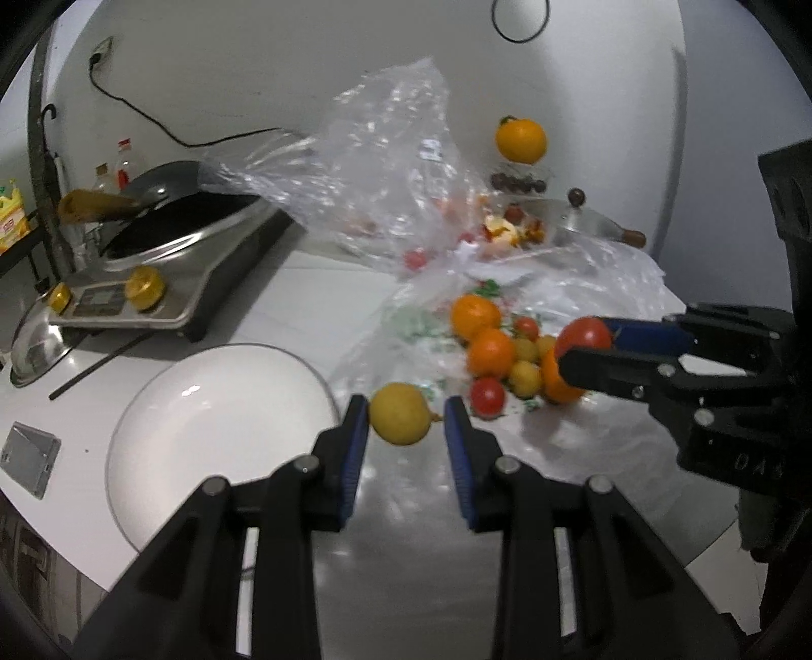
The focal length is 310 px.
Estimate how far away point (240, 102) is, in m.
0.451
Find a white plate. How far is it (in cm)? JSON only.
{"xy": [235, 411], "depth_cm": 19.9}
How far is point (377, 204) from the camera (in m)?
0.341
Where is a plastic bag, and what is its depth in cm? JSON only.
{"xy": [384, 184], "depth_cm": 33.0}
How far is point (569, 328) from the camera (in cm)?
12.7
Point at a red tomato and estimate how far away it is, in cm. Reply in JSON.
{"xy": [590, 333], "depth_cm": 11.8}
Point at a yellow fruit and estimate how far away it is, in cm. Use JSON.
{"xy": [401, 418], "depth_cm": 11.1}
